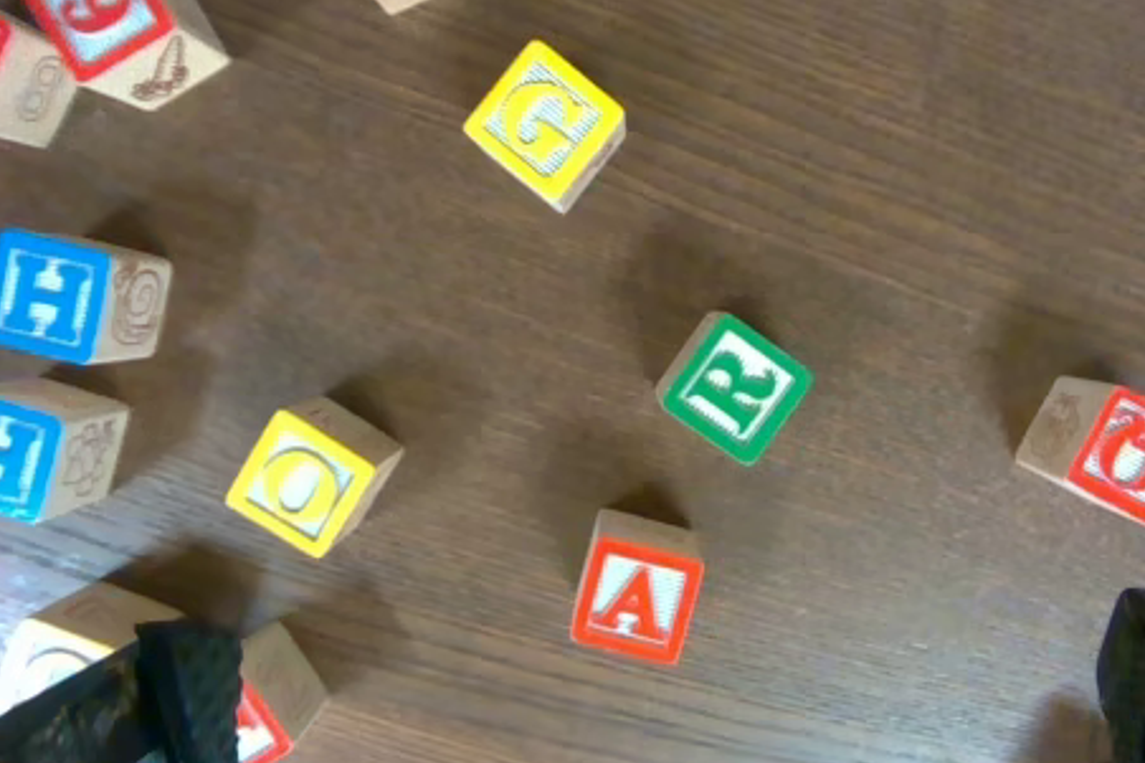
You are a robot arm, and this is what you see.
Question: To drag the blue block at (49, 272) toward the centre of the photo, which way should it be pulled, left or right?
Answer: right

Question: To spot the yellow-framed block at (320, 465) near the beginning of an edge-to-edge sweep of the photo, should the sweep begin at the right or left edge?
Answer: left

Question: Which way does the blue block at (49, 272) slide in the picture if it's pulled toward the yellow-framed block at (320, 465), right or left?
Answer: right

